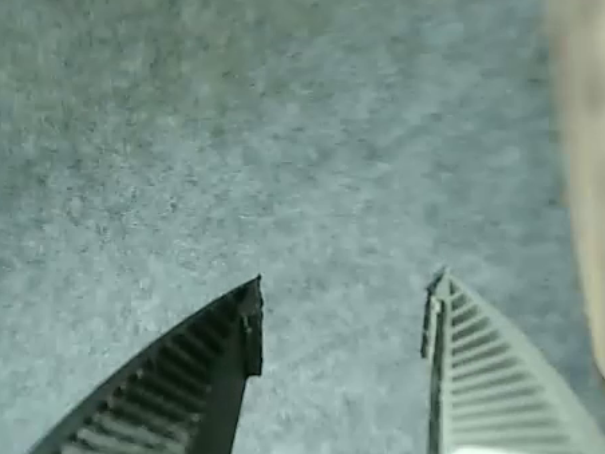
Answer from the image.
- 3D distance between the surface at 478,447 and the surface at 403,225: 120 mm.
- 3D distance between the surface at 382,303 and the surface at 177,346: 106 mm.
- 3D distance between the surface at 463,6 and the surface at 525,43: 21 mm.
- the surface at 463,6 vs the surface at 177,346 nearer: The surface at 177,346.
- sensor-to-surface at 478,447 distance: 82 mm.
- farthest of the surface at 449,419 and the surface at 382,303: The surface at 382,303.
